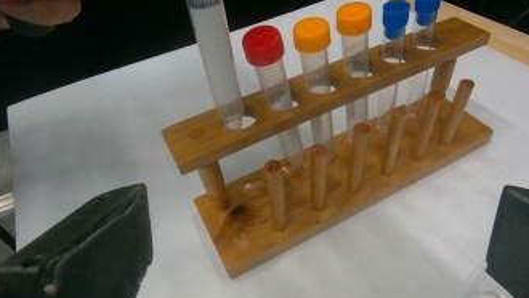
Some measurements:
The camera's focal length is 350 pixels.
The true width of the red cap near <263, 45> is 2.0 cm.
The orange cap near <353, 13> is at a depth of 20.0 cm.
